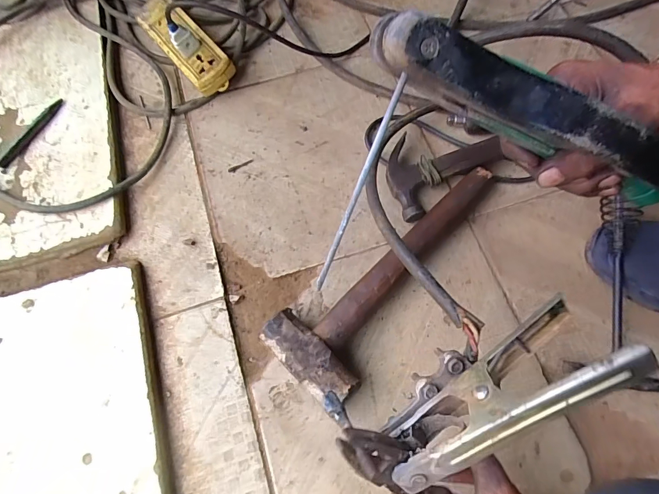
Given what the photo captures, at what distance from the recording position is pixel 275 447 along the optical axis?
376mm

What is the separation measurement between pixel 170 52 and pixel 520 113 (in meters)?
0.515

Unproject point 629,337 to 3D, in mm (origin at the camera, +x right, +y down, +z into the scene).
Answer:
(317, 96, 400)

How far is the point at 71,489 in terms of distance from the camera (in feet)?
1.182

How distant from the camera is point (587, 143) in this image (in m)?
0.208

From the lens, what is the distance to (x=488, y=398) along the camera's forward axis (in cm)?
23.9

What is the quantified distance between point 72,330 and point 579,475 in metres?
0.543

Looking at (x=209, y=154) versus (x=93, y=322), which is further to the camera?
(x=209, y=154)

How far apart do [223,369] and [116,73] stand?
470 millimetres

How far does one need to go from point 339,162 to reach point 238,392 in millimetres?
303

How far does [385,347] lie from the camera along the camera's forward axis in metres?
0.410

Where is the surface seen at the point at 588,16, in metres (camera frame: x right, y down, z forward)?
(0.394, -0.350, 0.573)

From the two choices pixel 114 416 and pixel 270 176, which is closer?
pixel 114 416

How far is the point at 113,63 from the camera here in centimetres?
56.9

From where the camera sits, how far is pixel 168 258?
0.456 meters

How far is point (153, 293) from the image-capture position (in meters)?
0.444

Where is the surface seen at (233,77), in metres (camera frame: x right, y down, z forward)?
(-0.140, -0.248, 0.549)

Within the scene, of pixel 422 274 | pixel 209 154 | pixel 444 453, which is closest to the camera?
pixel 444 453

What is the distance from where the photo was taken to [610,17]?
1.893 ft

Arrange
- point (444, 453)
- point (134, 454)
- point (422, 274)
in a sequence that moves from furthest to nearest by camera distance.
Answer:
1. point (134, 454)
2. point (422, 274)
3. point (444, 453)

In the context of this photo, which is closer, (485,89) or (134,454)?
(485,89)

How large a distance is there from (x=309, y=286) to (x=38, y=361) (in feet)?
0.999

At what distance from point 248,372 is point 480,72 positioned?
0.351 meters
